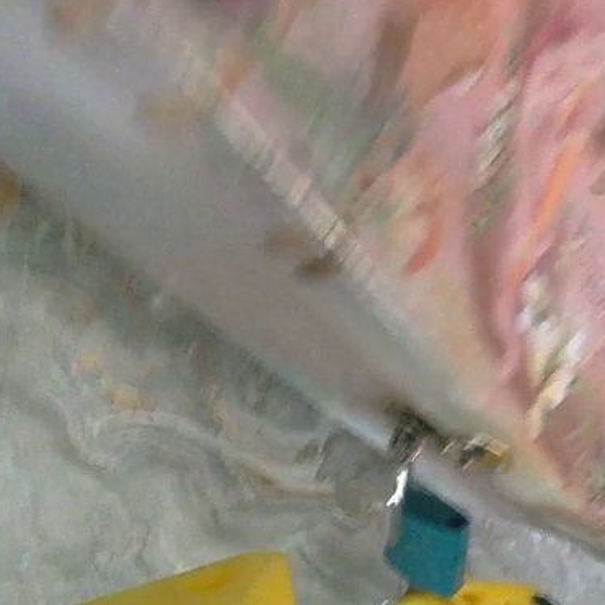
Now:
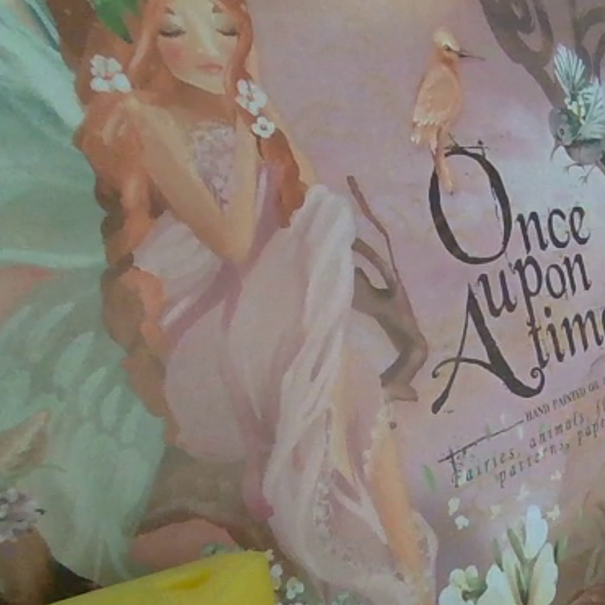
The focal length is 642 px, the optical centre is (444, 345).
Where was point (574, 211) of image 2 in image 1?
moved
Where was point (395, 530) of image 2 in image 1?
moved
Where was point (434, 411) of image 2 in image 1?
moved
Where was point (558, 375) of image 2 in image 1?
moved
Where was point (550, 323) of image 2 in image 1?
moved
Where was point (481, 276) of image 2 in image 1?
moved
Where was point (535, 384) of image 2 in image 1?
moved
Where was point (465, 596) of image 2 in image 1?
moved
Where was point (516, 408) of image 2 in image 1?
moved
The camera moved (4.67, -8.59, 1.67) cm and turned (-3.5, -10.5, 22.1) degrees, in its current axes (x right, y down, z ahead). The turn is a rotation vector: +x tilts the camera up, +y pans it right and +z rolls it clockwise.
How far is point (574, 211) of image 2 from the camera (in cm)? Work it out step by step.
Same point in image 1: it moved, so can't triangulate
Depth by eye ≈ 15.7 cm
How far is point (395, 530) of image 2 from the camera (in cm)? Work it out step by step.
Same point in image 1: it moved, so can't triangulate
Depth by eye ≈ 12.5 cm
